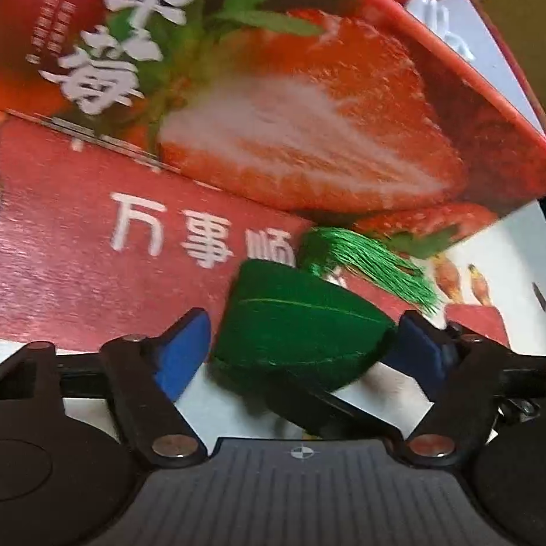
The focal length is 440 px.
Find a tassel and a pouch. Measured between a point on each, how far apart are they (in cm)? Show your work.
Tassel: pixel (370, 264), depth ~ 25.8 cm
Pouch: pixel (300, 334), depth ~ 16.4 cm
Offset across the image ~ 4.4 cm
Depth offset = 25.8 - 16.4 = 9.4 cm
Straight-line distance = sqrt(offset across the image**2 + depth offset**2) = sqrt(4.4**2 + 9.4**2) = 10.4 cm
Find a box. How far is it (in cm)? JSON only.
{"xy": [253, 83], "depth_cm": 16.1}
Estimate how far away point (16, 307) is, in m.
0.131
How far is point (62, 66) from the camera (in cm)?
14.2
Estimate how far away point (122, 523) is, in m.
0.042
